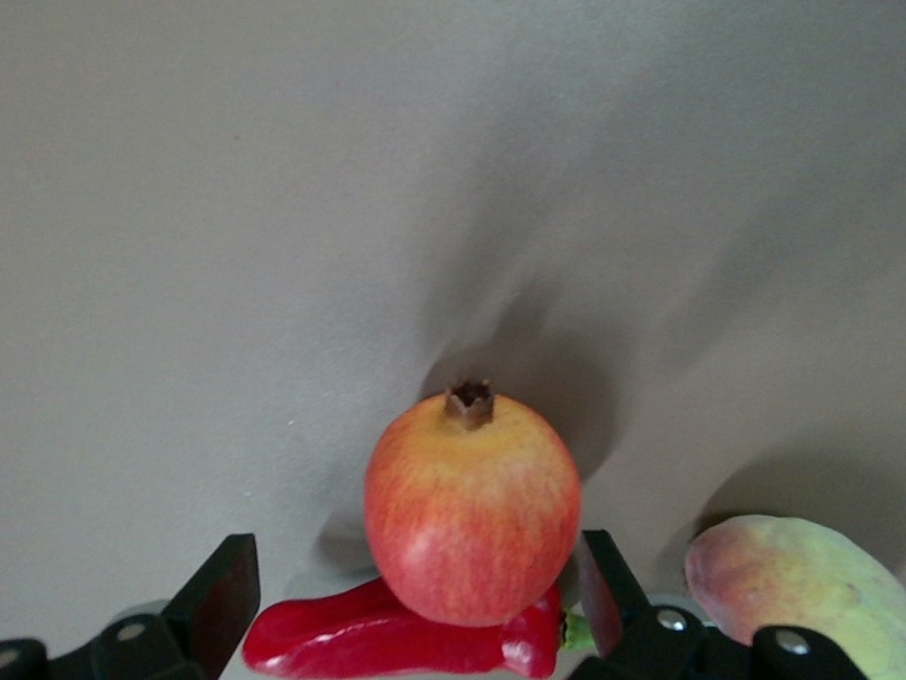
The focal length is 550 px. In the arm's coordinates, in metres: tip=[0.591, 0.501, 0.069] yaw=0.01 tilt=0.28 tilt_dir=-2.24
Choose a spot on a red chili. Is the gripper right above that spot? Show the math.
Red chili: at (371, 641)
Spot straight below the gripper: (420, 541)
Offset right in the picture ≈ -0.026 m
Offset up in the picture ≈ -0.067 m
Picture right, in the arm's axes = (cos(yaw), sin(yaw)) = (cos(0.01), sin(0.01)) = (1.000, 0.010)
Picture up, in the arm's axes = (-sin(yaw), cos(yaw)) = (-0.010, 1.000)
Move = offset right × picture right + offset up × picture up = -0.026 × (1.000, 0.010) + (-0.067) × (-0.010, 1.000) = (-0.025, -0.067) m
New position = tip + move = (0.591, 0.501) + (-0.025, -0.067) = (0.566, 0.434) m
Length of the move = √((-0.025)² + (-0.067)²) = 0.072 m
Lined up (within 0.02 m)? 0.072 ≥ 0.02, so no
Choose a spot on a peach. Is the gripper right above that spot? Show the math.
Peach: at (793, 581)
Spot straight below the gripper: (420, 541)
Offset right in the picture ≈ 0.121 m
Offset up in the picture ≈ -0.026 m
Picture right, in the arm's axes = (cos(yaw), sin(yaw)) = (cos(0.01), sin(0.01)) = (1.000, 0.010)
Picture up, in the arm's axes = (-sin(yaw), cos(yaw)) = (-0.010, 1.000)
Move = offset right × picture right + offset up × picture up = 0.121 × (1.000, 0.010) + (-0.026) × (-0.010, 1.000) = (0.121, -0.025) m
New position = tip + move = (0.591, 0.501) + (0.121, -0.025) = (0.712, 0.476) m
Length of the move = √(0.121² + (-0.025)²) = 0.124 m
Lined up (within 0.02 m)? 0.124 ≥ 0.02, so no
